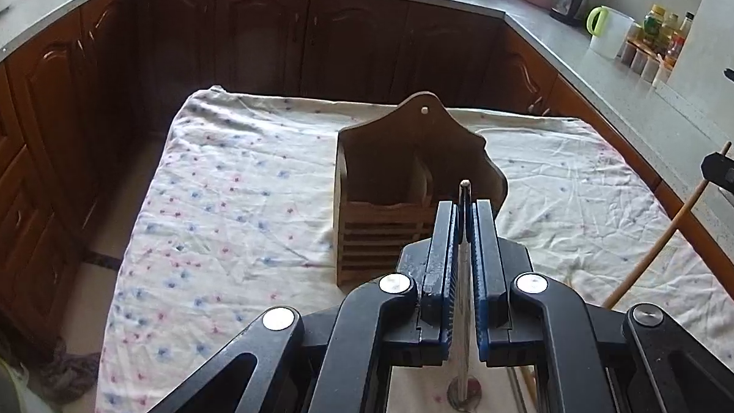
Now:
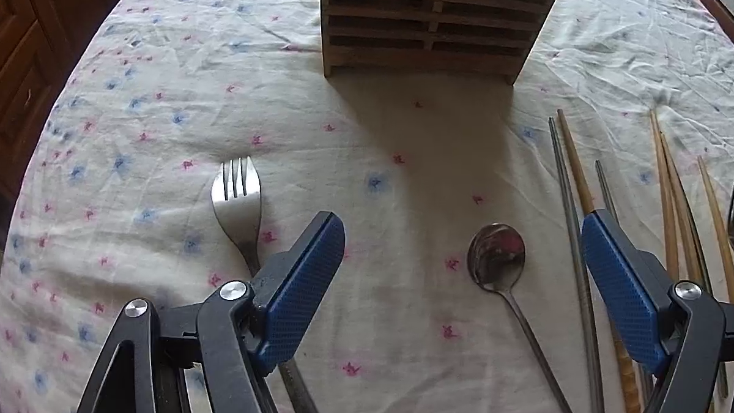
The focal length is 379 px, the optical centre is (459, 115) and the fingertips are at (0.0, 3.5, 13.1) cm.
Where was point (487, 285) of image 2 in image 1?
[461, 408]
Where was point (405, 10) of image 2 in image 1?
[391, 251]
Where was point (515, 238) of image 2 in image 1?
[475, 382]
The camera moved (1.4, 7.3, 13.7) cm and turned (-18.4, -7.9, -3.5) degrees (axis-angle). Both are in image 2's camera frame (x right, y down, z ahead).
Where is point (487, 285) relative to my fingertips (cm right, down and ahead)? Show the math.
In image 1: (461, 408)
Lens distortion: too large to triangulate
Estimated depth ≈ 17.8 cm
Right of the camera ≈ 1.5 cm
Down from the camera ≈ 8.6 cm
From the fingertips = (right, down, depth) − fingertips = (1.5, 8.6, 17.8) − (0.0, 3.5, 13.1) = (1.5, 5.1, 4.7) cm
If I closed now, would that point be between the fingertips? no
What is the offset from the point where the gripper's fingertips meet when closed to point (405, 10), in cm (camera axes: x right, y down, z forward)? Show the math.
In image 1: (391, 251)
Lens distortion: too large to triangulate
Estimated depth ≈ 21.6 cm
Right of the camera ≈ -3.2 cm
Down from the camera ≈ -6.2 cm
From the fingertips = (right, down, depth) − fingertips = (-3.2, -6.2, 21.6) − (0.0, 3.5, 13.1) = (-3.2, -9.7, 8.5) cm
If I closed now, would that point be between the fingertips? no
